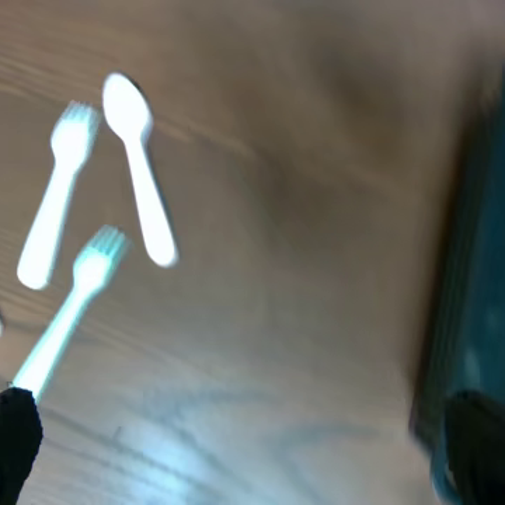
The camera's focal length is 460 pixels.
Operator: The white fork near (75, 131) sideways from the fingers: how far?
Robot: 137 mm to the left
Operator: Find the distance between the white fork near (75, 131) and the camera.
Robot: 386 mm
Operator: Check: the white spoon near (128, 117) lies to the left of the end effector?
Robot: Yes
